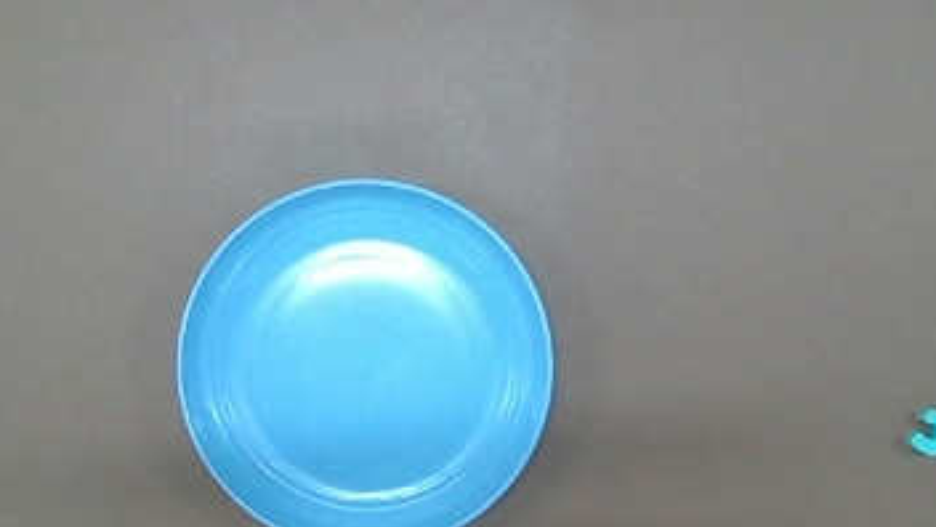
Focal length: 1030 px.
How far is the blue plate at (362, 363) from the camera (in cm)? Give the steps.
True span ≈ 19.9 cm
Edge pixels: (176, 365), (554, 365)
Span in the image = 554 - 176 = 378 px
Distance = focal length × true span / span in the image = 1030 × 19.9 / 378 = 54.2 cm
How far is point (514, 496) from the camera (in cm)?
57.2
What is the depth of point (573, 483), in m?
0.571
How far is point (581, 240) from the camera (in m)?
0.561
